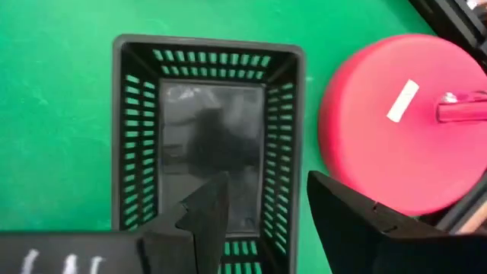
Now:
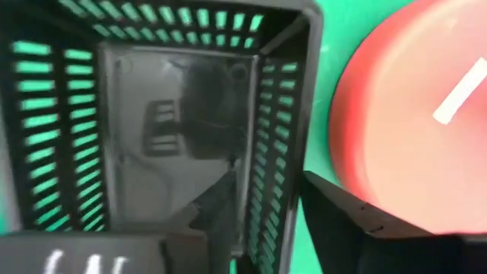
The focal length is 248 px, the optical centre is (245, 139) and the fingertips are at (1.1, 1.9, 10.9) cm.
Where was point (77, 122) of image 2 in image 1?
[145, 130]
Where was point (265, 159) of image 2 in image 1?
[274, 163]
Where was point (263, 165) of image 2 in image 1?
[273, 168]
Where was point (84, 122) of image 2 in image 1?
[148, 130]
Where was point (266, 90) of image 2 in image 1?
[273, 106]
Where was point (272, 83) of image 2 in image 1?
[276, 102]
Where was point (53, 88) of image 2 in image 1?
[138, 104]
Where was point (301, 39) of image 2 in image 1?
[292, 70]
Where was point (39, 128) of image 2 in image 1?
[130, 136]
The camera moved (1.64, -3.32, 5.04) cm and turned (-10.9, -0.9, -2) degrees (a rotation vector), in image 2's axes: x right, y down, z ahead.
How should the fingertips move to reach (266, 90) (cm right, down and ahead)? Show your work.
Match in image 1: (273, 106)
Lens distortion: small
With the camera's turn undone = (273, 106) rotated by (10.9, 0.9, 2) degrees = (280, 57)
Parallax in y = 57 - 90 = -33 px
Pixels from centre = 57 - 139 = -82 px
Depth = (focal length * move down - pixels from centre * move ahead) / parallax = (248 * (-3.32) - (-82) * 5.04) / (-33) = (-823.36 - (-413.28)) / (-33) = -410.08 / (-33) = 12.4 cm
Right of the camera = (x - centre x) * depth / focal length = (266 - 245) * 12.4 / 248 = 1.1 cm
Down from the camera = (y - centre y) * depth / focal length = (90 - 139) * 12.4 / 248 = -2.5 cm
From the fingertips = (right, down, depth) - fingertips = (1.1, -2.5, 12.4) - (1.1, 1.9, 10.9) = (0.0, -4.4, 1.5) cm
Between the fingers? no
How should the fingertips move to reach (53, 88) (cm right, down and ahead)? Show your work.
Match in image 1: (138, 104)
Lens distortion: small
With the camera's turn undone = (138, 104) rotated by (10.9, 0.9, 2) degrees = (140, 50)
Parallax in x = 140 - 53 = 87 px
Pixels from centre = 140 - 245 = -105 px
Depth = (focal length * move right - pixels from centre * move ahead) / parallax = (248 * 1.64 - (-105) * 5.04) / 87 = (406.72 - (-529.2)) / 87 = 935.92 / 87 = 10.8 cm
Right of the camera = (x - centre x) * depth / focal length = (53 - 245) * 10.8 / 248 = -8.4 cm
Down from the camera = (y - centre y) * depth / focal length = (88 - 139) * 10.8 / 248 = -2.2 cm
From the fingertips = (right, down, depth) - fingertips = (-8.4, -2.2, 10.8) - (1.1, 1.9, 10.9) = (-9.5, -4.1, -0.1) cm
Between the fingers? no
